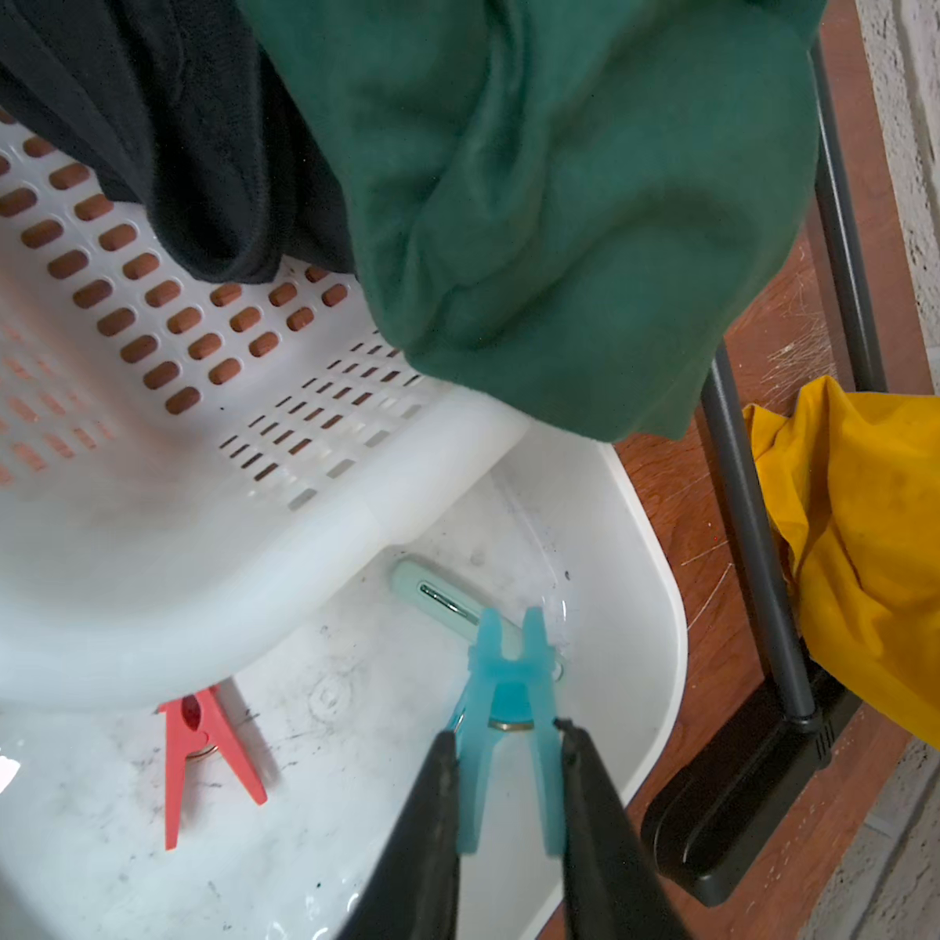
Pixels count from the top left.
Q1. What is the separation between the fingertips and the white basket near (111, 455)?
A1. Approximately 5.0 in

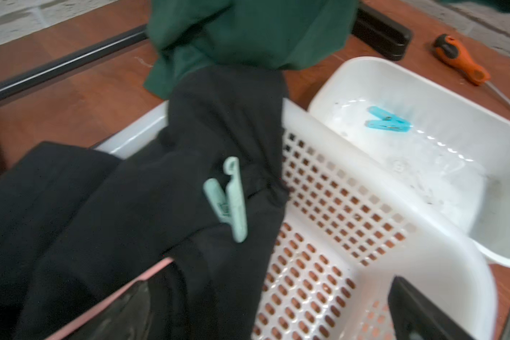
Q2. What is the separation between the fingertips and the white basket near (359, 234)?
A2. Approximately 6.2 in

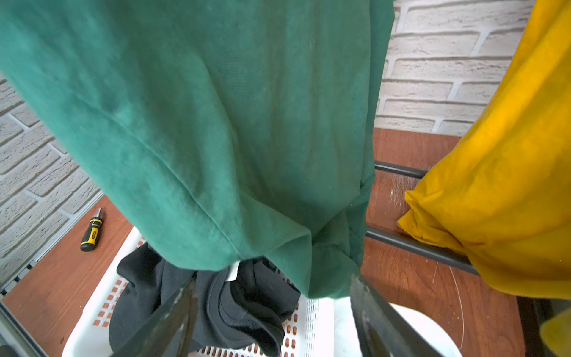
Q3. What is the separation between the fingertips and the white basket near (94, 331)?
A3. Approximately 14.4 in

